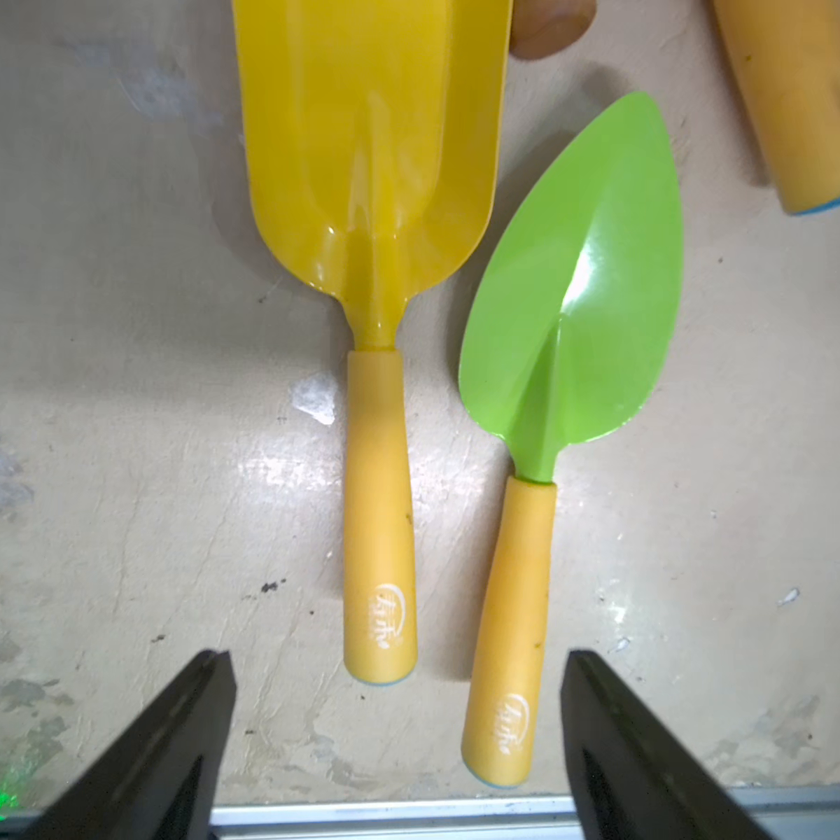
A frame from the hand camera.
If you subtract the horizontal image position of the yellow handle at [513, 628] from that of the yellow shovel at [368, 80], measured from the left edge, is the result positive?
No
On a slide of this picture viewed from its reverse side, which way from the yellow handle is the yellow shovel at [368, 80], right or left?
Right
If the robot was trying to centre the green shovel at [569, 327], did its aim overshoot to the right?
No
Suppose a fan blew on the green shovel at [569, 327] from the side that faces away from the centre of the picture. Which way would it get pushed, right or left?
Left
